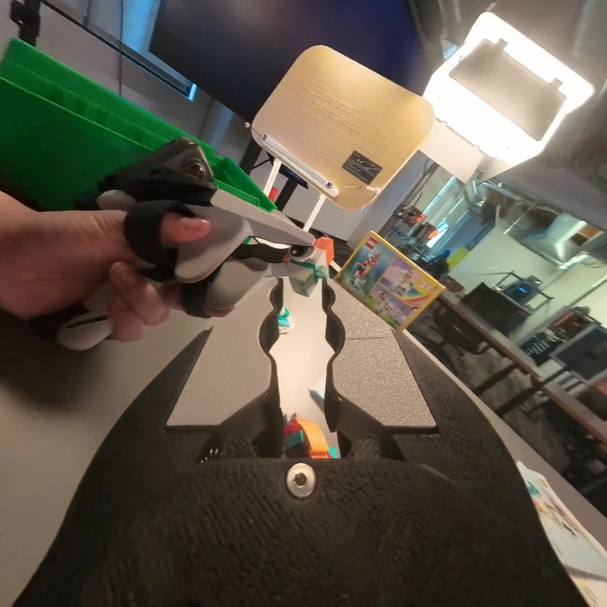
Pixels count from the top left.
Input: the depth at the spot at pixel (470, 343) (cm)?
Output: 257.9
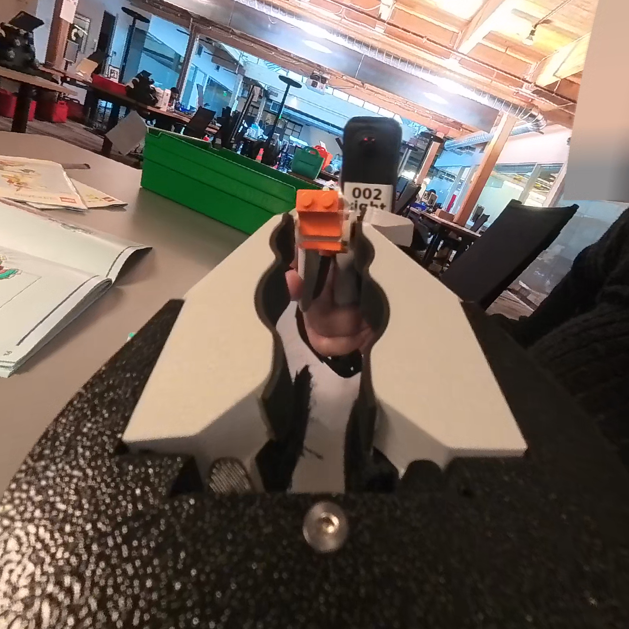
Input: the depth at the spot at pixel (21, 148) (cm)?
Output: 58.2
